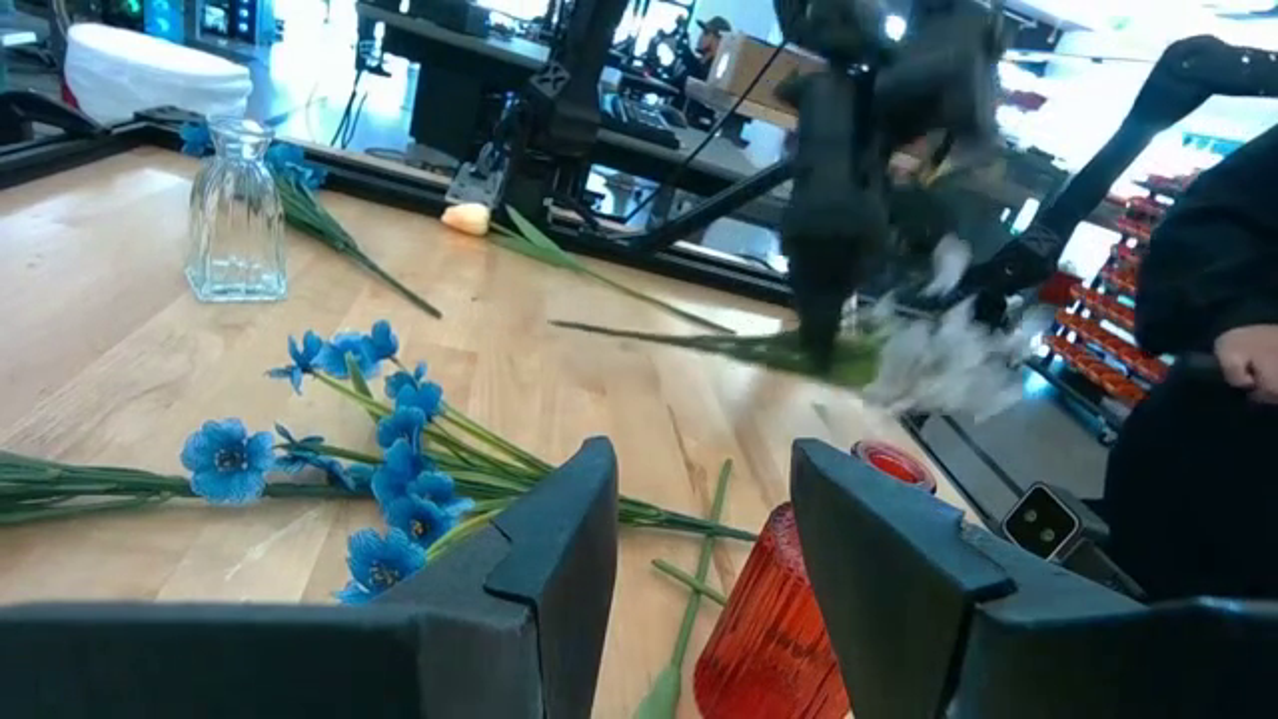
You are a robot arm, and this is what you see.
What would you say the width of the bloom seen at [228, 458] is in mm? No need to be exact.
36
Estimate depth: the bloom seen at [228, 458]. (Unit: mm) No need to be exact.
270
